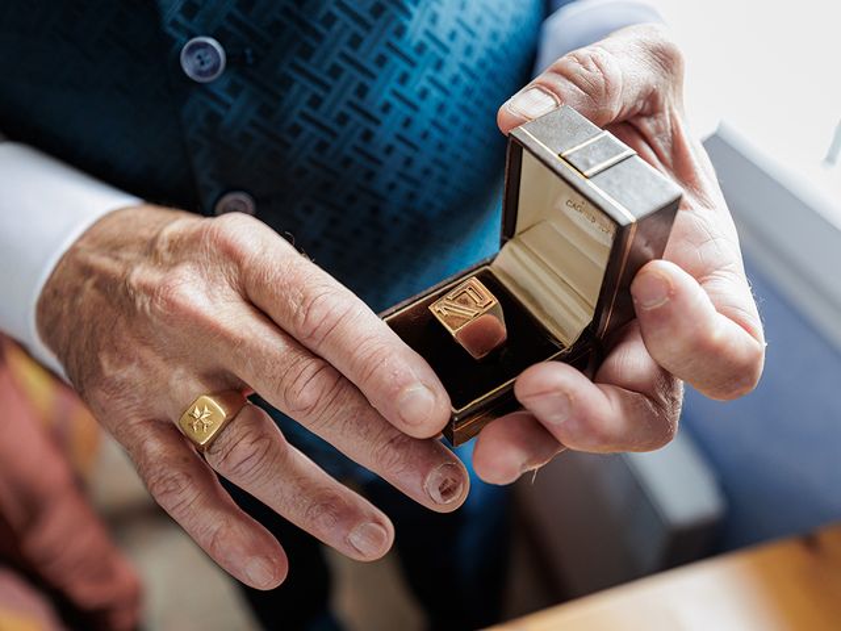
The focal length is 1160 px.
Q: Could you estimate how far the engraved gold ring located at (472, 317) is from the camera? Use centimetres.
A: 25.2 centimetres
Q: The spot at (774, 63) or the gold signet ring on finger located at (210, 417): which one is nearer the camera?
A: The gold signet ring on finger located at (210, 417)
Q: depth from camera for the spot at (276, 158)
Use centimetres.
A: 30.0 centimetres
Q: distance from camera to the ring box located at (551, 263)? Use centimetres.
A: 25.9 centimetres
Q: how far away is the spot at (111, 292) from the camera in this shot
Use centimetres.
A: 28.2 centimetres
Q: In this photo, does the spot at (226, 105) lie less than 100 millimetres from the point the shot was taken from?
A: No
